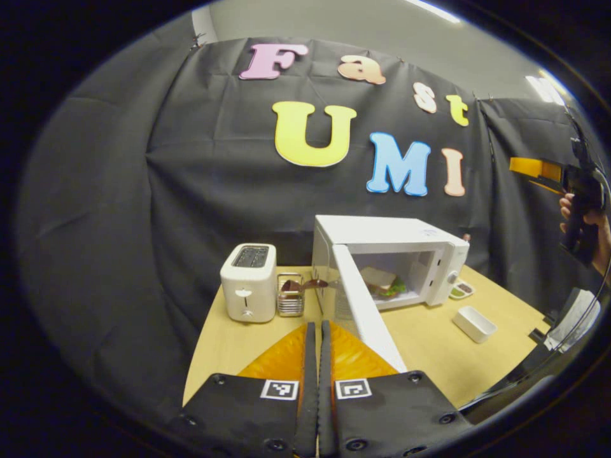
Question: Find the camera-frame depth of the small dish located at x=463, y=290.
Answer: About 63.4cm

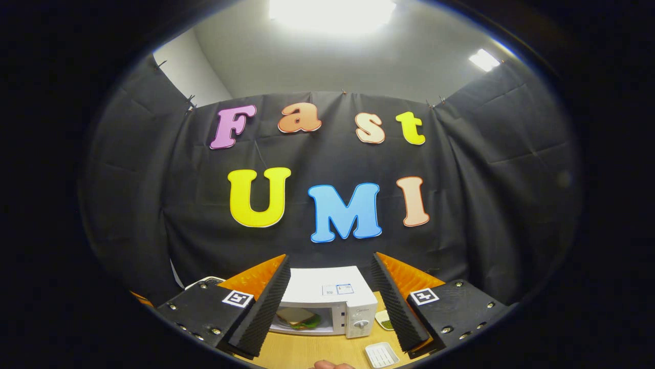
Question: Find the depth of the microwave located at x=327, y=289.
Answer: About 40.4cm

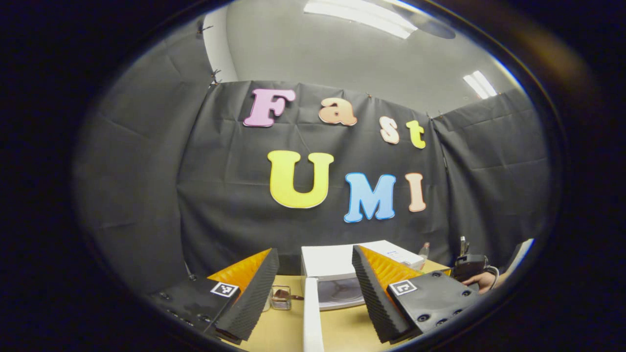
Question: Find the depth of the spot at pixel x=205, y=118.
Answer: About 72.0cm

